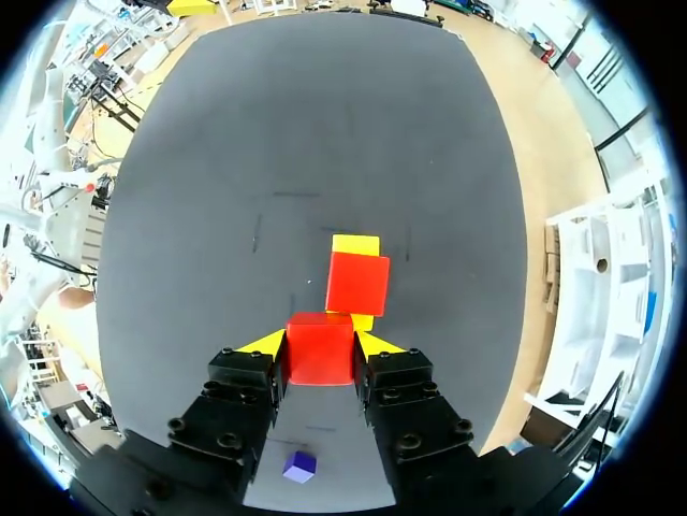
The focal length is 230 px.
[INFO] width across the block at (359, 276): 2.9 cm
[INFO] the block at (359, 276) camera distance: 11.2 cm
